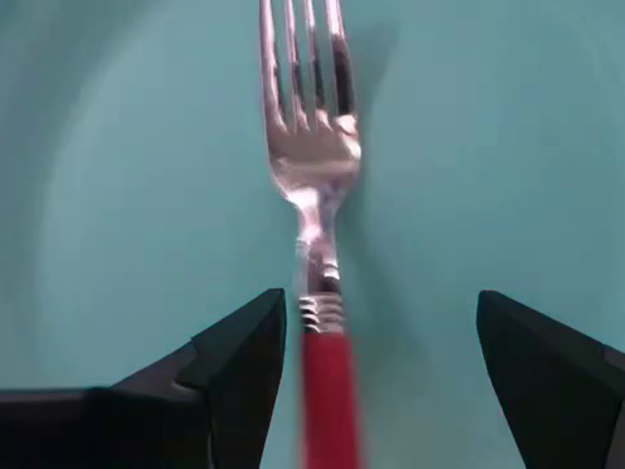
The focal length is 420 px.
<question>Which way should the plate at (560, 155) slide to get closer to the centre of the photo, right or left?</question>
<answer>left</answer>
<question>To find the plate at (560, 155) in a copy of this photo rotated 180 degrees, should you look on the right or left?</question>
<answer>left</answer>
